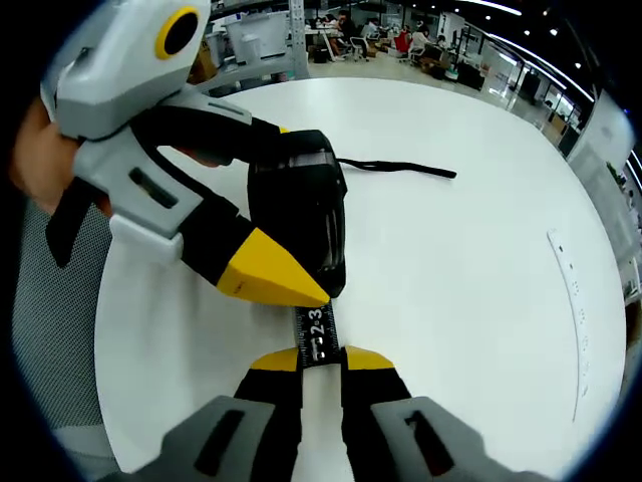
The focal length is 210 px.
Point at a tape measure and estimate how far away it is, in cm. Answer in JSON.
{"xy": [317, 340], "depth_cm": 11.1}
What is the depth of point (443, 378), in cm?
10.8
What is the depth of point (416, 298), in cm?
13.7
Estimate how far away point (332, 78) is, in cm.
35.7
